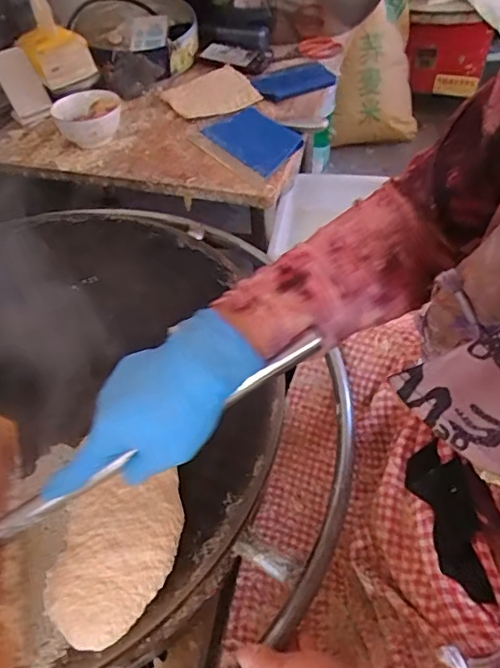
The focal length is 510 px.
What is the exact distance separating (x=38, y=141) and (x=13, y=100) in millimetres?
264

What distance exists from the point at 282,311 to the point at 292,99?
0.738 metres

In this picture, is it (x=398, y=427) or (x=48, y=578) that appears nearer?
(x=48, y=578)

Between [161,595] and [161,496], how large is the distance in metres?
0.071

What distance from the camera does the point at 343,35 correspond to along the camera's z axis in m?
1.128

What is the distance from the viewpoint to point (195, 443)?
13.26 inches

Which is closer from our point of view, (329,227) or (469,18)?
(329,227)

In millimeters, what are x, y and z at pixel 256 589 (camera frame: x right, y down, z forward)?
(6, 260, 517)

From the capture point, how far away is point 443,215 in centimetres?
33.6

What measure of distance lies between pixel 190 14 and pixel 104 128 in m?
0.391

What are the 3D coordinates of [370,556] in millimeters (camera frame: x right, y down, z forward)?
(113, 212, 491)

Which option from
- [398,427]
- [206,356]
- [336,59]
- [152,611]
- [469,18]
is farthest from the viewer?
[469,18]

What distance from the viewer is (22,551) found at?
0.404 m

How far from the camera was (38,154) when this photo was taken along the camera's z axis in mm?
908

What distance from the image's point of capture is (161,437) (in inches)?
12.94

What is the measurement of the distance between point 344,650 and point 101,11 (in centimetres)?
126.4

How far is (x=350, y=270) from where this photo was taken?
35.4cm

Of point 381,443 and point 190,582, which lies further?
point 381,443

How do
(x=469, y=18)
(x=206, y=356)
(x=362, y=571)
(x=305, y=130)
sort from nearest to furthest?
(x=206, y=356), (x=362, y=571), (x=305, y=130), (x=469, y=18)

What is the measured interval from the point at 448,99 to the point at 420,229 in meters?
1.818

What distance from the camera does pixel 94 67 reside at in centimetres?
98.1

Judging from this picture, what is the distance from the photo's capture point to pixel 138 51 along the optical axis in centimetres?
101.1

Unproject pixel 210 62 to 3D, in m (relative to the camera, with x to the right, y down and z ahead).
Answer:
(-0.083, -0.553, 1.047)
